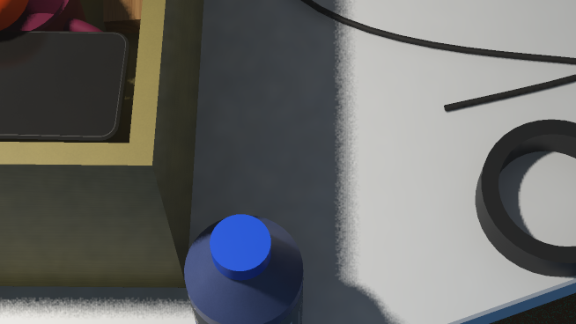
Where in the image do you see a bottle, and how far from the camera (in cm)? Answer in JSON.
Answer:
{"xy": [246, 291], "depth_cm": 52.0}

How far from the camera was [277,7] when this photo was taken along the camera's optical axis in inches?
28.42

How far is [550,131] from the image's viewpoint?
0.651 m

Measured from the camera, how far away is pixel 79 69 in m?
0.587

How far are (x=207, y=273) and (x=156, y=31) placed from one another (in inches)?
4.88

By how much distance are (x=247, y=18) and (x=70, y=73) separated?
17.0 centimetres

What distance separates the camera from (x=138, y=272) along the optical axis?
60.9 cm

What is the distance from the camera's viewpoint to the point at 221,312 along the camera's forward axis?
52.8 cm

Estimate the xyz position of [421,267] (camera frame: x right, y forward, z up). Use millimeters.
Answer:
(82, 637, -65)

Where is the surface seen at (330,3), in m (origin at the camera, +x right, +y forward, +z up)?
(0.030, 0.723, 0.111)

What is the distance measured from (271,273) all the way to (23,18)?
0.297 m

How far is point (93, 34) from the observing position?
59.5 centimetres

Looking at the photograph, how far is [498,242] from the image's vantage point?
63.2 centimetres

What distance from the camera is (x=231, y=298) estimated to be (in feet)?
1.713
